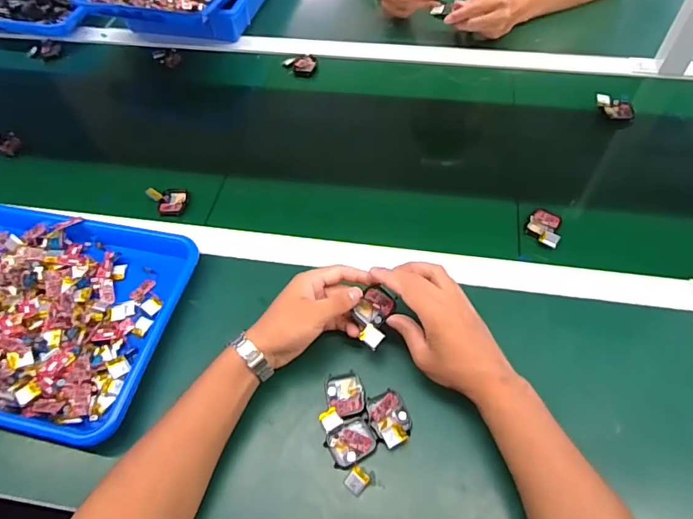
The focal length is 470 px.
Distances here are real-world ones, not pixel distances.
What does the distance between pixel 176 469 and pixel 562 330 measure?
1.351 feet

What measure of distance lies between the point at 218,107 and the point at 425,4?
1.925ft

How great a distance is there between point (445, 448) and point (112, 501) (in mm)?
292

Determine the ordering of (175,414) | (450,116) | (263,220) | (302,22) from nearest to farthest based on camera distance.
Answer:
(175,414) < (263,220) < (302,22) < (450,116)

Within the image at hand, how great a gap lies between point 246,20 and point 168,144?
457 millimetres

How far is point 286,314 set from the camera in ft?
1.510

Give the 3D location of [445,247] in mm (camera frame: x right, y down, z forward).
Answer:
(185, -22, 884)

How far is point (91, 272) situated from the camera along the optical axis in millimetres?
563

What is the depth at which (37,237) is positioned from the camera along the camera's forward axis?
571mm

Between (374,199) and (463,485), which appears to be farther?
(374,199)

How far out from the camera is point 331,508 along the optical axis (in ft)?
1.423

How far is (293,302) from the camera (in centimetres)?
46.5

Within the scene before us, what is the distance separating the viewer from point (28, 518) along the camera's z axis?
60.6cm

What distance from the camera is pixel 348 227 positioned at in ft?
2.933

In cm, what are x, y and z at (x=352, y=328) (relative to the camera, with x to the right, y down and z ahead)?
(0.7, 7.2, 49.5)

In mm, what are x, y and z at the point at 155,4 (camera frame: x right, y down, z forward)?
(-299, -400, 746)

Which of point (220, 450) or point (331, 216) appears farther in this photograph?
point (331, 216)

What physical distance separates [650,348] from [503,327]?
0.152 metres

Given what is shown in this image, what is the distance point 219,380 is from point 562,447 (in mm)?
306

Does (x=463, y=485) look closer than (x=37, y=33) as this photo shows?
Yes

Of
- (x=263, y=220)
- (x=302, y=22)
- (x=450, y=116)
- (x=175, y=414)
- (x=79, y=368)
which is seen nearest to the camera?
(x=175, y=414)

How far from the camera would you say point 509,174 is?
4.042 ft

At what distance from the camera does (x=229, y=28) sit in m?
0.807
